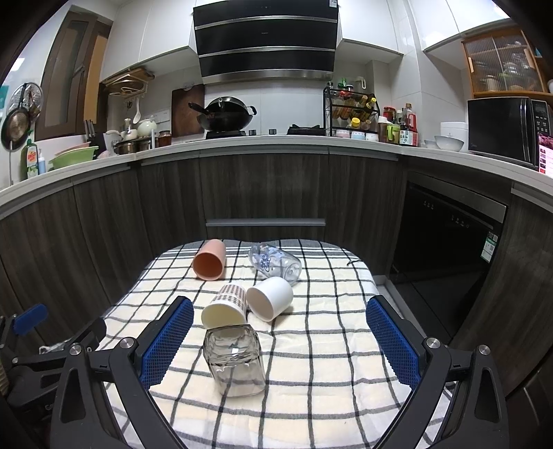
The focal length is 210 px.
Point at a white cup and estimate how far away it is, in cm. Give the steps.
Position in the image: (271, 296)
Endpoints: (259, 283), (282, 311)
Apparent size = sqrt((282 - 259)^2 + (311 - 283)^2) = 36 px
True size: about 6.3 cm
Distance = focal length * true size / apparent size = 210 * 6.3 / 36 = 36.8 cm
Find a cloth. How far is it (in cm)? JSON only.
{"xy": [333, 392], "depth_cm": 22.5}
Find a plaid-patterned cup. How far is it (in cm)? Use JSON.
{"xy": [225, 309], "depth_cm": 30.2}
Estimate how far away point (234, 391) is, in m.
0.211
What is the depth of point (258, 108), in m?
1.298
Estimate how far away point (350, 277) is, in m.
0.482
